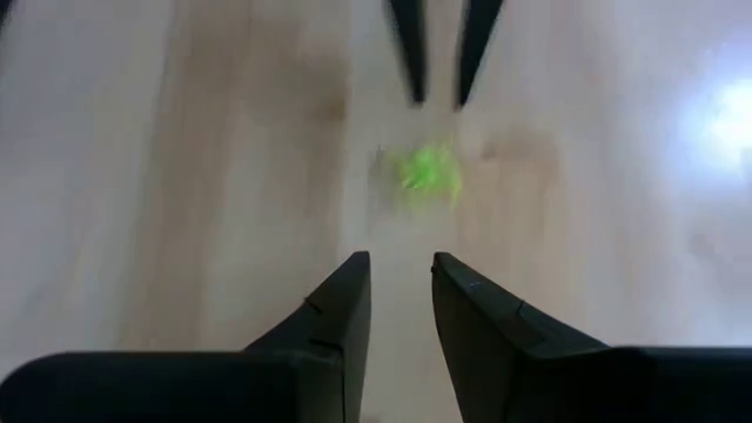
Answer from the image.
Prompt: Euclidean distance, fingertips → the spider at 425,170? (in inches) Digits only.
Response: 2.1

